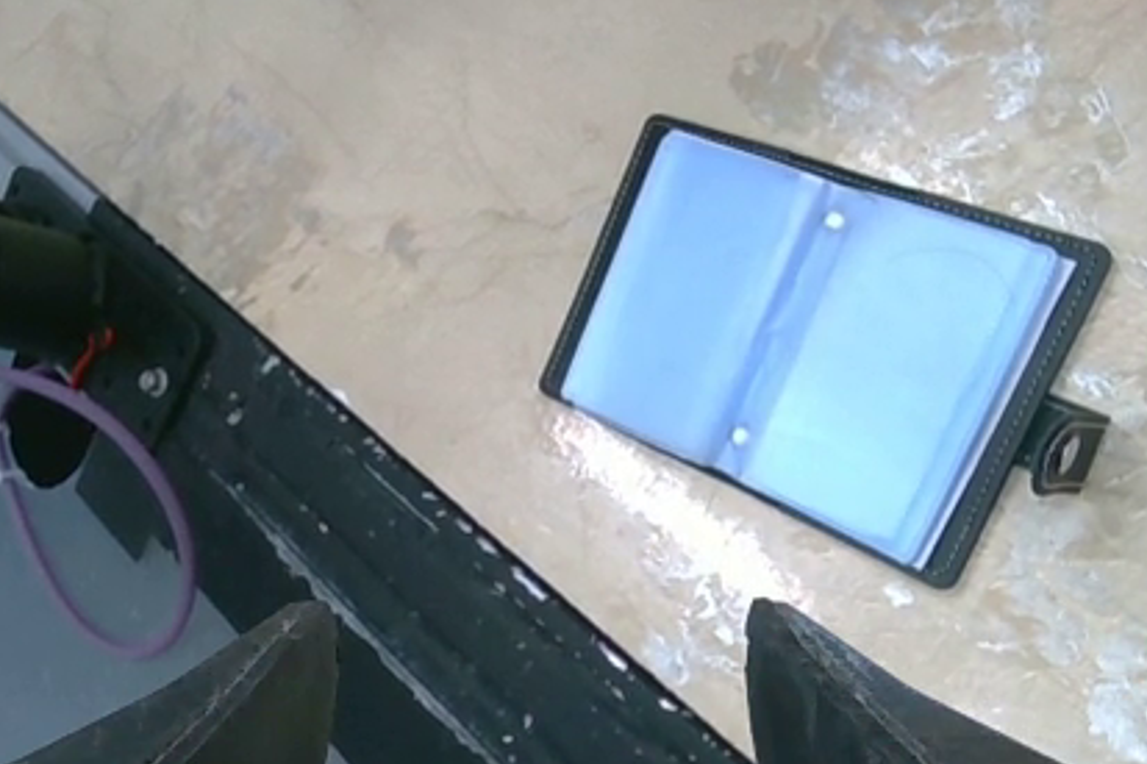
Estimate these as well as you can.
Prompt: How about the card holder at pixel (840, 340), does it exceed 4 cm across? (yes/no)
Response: yes

